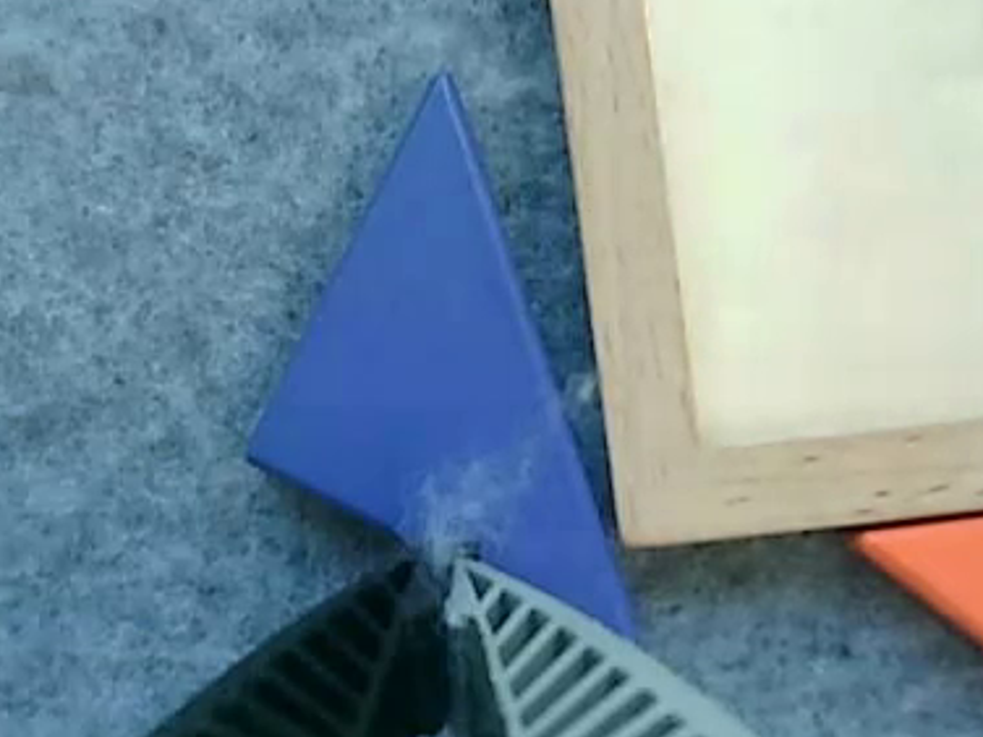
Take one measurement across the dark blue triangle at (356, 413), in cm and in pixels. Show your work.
True size ≈ 3.2 cm
Opposite edges: (250, 450), (542, 351)
Size in pixels = √((542 - 250)² + (450 - 351)²) = 308 px
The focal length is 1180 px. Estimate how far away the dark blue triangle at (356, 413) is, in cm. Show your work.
Distance = focal length × true size / size in pixels = 1180 × 3.2 / 308 = 12.3 cm
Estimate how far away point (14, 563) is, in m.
0.13
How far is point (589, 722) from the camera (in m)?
0.10
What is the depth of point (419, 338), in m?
0.12
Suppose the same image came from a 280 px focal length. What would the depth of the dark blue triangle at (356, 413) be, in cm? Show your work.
Distance = focal length × true size / size in pixels = 280 × 3.2 / 308 = 2.9 cm
